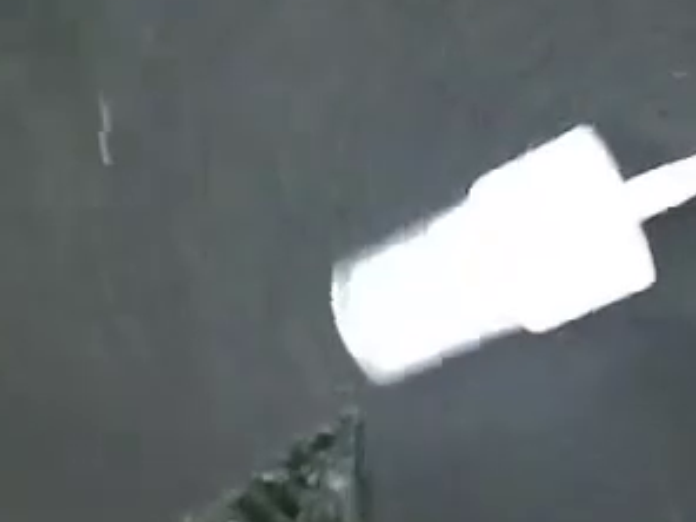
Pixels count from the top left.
does pixel [678, 339] sit further than 7 cm away from the lens
(Y/N)
Y
what depth is pixel [353, 299] at
Measure in cm.
16.7
Compute the depth of pixel [351, 337] in camera coordinates. Measure in cm.
17.0
how far away is pixel [678, 339] from pixel [351, 337]
Measure in cm.
5.2
